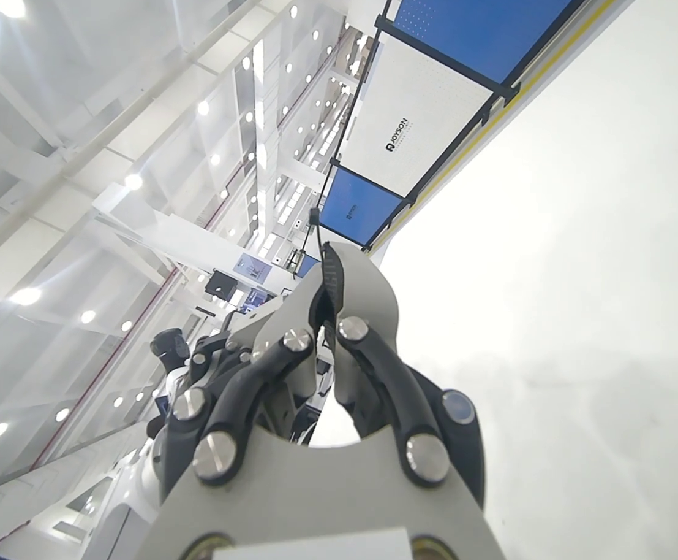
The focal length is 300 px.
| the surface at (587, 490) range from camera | 0.14 meters |
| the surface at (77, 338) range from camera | 4.47 meters |
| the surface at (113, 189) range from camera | 3.59 meters |
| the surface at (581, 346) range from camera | 0.17 meters |
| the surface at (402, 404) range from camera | 0.07 meters |
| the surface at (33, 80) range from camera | 2.80 meters |
